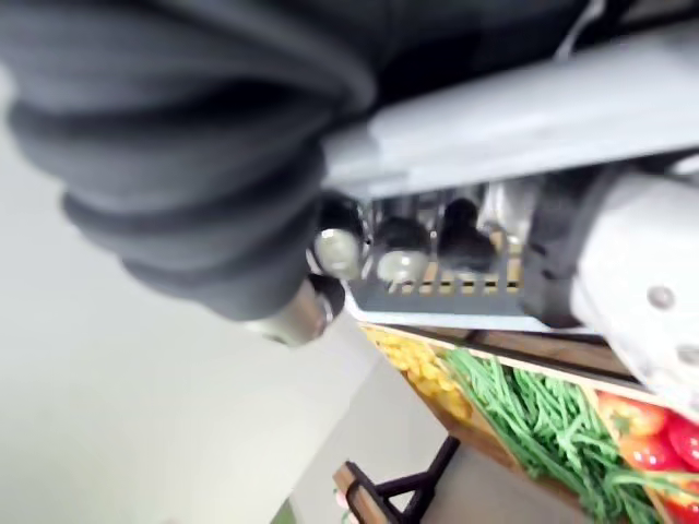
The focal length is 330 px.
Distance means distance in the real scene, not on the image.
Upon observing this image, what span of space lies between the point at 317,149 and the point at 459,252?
0.175ft

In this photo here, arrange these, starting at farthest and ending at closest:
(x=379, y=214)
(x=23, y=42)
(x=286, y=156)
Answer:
(x=379, y=214) → (x=286, y=156) → (x=23, y=42)

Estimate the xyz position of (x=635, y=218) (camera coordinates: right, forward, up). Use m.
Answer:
(0.065, 0.072, 0.012)

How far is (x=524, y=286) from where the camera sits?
0.344 feet

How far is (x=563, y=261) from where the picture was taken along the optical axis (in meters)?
0.09

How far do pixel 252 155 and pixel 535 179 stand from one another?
7.5 cm

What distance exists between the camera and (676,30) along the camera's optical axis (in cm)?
5.1

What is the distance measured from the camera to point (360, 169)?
76 millimetres

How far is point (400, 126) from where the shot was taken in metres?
0.07

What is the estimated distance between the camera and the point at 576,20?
6.8cm

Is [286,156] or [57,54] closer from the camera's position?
[57,54]

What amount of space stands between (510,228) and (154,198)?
0.10 metres

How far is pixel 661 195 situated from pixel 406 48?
6.3 cm

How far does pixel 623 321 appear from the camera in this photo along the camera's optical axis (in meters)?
0.08

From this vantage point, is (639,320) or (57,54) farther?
(639,320)

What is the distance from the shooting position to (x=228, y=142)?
1.98 inches

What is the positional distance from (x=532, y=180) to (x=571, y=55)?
35mm

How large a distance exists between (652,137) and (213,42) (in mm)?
72

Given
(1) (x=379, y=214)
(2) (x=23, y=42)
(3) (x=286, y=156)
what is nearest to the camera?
(2) (x=23, y=42)

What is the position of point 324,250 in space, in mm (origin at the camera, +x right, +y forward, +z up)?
(-4, 94, 7)

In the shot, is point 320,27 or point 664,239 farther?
point 664,239

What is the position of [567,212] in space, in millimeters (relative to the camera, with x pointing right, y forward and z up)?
(57, 82, 16)

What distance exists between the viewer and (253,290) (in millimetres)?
72
